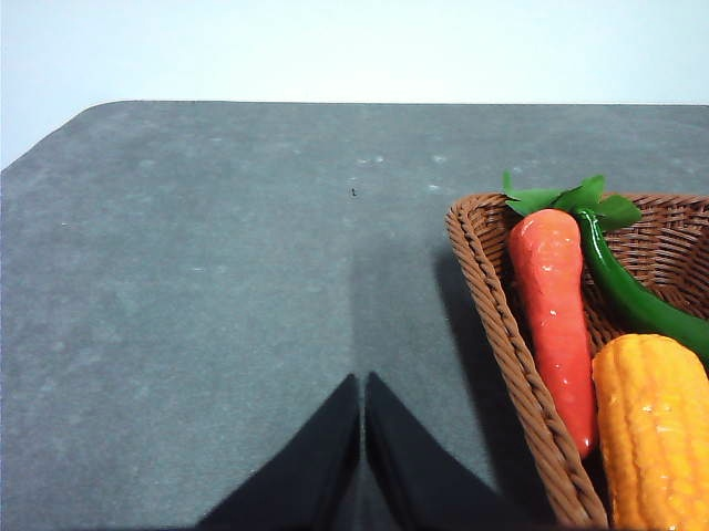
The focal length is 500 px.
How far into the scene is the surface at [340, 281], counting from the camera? roughly 361 mm
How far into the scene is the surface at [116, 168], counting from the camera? roughly 511 mm
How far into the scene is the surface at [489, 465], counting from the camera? roughly 239 mm
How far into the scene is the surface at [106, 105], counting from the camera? roughly 694 mm
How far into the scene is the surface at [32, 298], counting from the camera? roughly 334 mm
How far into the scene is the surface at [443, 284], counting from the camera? roughly 359 mm
